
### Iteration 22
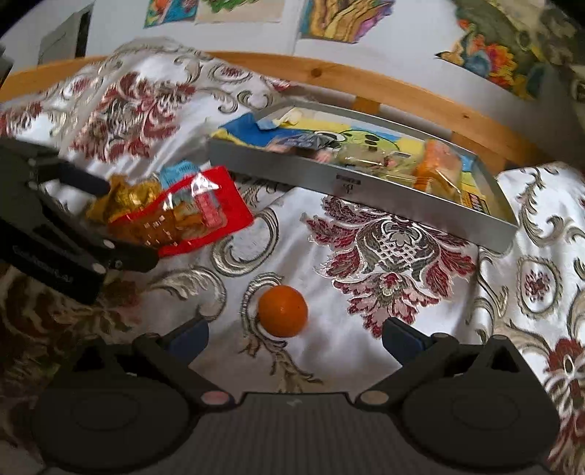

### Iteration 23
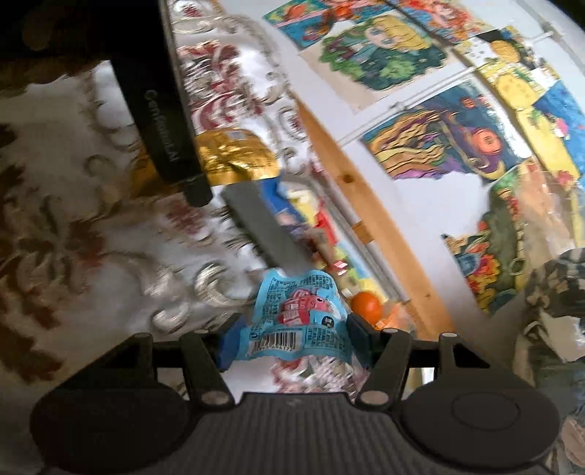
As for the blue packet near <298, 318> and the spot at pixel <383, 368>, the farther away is the blue packet near <298, 318>.
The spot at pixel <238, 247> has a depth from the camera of 28.9 centimeters.
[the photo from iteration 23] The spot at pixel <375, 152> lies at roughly 57.2 centimeters from the camera.
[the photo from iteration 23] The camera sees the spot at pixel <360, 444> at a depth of 4.1 centimeters.
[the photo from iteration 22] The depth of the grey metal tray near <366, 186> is 24.2 centimeters.
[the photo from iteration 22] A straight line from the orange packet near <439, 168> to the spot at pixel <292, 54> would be 45.1 centimeters long.
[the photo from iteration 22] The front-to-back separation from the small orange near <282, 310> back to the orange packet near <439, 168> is 6.0 centimeters.
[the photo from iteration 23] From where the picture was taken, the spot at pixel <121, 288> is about 14.5 centimeters away.
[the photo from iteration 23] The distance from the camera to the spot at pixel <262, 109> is 35.1 centimeters.
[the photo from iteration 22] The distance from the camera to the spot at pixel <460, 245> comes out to 22.6 centimeters.
